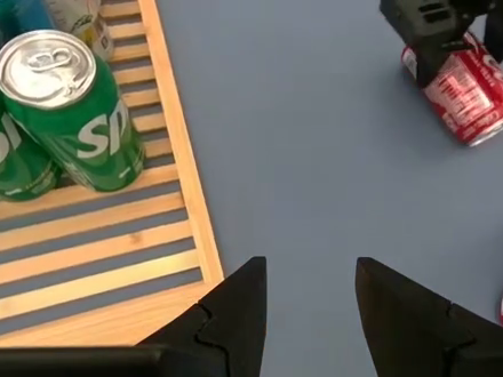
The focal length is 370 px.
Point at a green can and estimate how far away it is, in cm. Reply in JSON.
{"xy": [57, 85], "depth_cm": 20.9}
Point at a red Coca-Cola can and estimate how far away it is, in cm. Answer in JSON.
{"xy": [473, 96], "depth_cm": 33.7}
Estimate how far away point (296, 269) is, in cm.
32.5
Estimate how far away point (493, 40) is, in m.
0.343
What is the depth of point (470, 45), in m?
0.328
